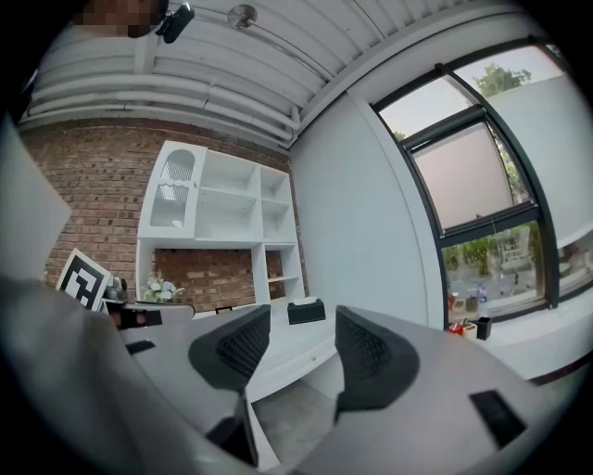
Question: From this vantage point, how far off is the tissue box near (x=308, y=314)?
Answer: Close to 27.4 in.

Question: From where the camera stands, is the surface at (x=357, y=203) or the surface at (x=330, y=173) closer?
Answer: The surface at (x=357, y=203) is the nearer one.

Question: Length of the straight line joining the tissue box near (x=308, y=314) and the surface at (x=275, y=338)?
Answer: My estimate is 8.7 in.

